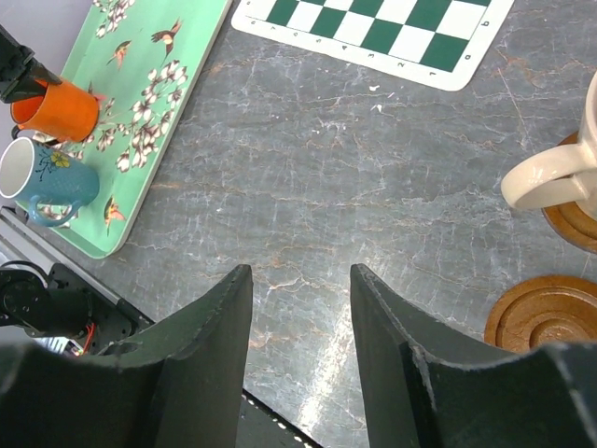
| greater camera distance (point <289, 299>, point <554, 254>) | point <289, 299> |
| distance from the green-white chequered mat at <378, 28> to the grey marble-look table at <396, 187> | 7 inches |
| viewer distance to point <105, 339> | 20 inches |
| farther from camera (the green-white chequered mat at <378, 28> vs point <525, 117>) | the green-white chequered mat at <378, 28> |
